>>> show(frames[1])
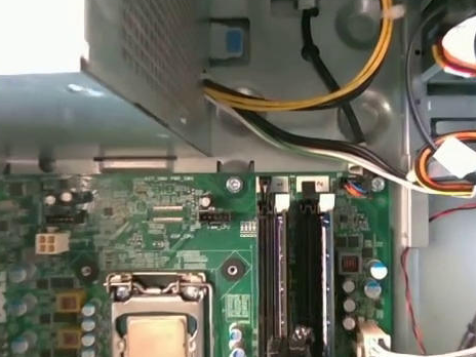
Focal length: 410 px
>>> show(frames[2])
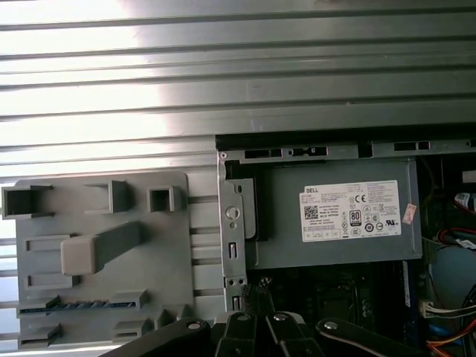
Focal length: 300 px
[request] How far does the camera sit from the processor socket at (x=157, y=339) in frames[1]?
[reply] about 20.1 cm
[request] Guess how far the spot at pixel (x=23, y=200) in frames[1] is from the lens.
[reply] about 21.5 cm
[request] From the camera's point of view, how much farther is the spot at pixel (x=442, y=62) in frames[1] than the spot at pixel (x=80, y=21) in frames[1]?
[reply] about 9.0 cm
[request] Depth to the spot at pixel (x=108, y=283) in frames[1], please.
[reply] about 20.5 cm
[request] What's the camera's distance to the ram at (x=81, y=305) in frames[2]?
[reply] about 35.8 cm
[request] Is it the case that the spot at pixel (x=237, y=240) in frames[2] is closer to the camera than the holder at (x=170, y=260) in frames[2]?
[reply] yes
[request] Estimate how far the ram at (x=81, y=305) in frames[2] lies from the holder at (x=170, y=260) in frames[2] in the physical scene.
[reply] about 11.9 cm
